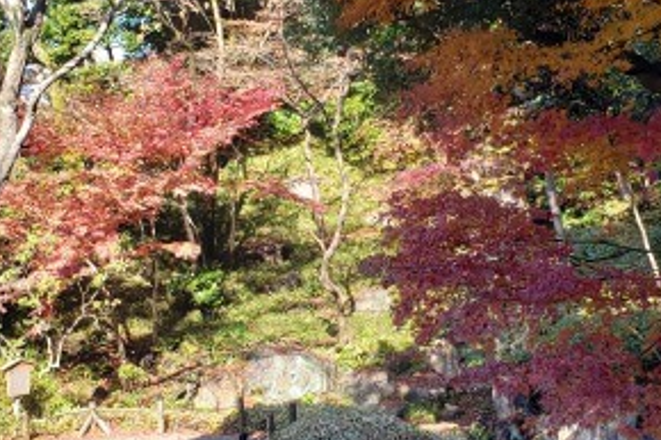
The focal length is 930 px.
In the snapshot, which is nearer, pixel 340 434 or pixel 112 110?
pixel 340 434

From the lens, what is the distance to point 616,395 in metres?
5.47

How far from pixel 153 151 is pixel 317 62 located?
11.9 ft

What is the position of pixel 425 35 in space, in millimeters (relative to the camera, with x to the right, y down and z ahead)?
(788, -1547, 7817)

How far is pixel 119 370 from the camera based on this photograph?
15.2m

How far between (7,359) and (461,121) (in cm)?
944

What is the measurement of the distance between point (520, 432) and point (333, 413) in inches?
196

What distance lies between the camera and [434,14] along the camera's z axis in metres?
7.16

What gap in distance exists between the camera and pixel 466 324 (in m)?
5.61

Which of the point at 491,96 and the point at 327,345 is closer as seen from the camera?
the point at 491,96

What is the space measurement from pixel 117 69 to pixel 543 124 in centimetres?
1451

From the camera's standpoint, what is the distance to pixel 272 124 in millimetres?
20504

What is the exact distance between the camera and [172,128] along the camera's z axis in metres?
14.6

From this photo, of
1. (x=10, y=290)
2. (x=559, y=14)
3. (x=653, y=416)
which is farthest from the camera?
(x=10, y=290)

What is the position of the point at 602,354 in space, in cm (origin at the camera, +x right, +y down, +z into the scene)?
(161, 79, 558)

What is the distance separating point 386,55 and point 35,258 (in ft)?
24.7

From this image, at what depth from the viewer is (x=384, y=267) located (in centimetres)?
628

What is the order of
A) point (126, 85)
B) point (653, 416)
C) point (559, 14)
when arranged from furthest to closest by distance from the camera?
point (126, 85) → point (559, 14) → point (653, 416)

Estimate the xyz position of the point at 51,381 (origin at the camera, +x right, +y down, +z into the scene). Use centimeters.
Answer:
(-414, 240, 1378)

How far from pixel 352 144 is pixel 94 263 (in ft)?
23.6

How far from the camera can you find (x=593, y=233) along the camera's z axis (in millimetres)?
13456

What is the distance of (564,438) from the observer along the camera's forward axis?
11.7 m

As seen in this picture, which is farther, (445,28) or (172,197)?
(172,197)
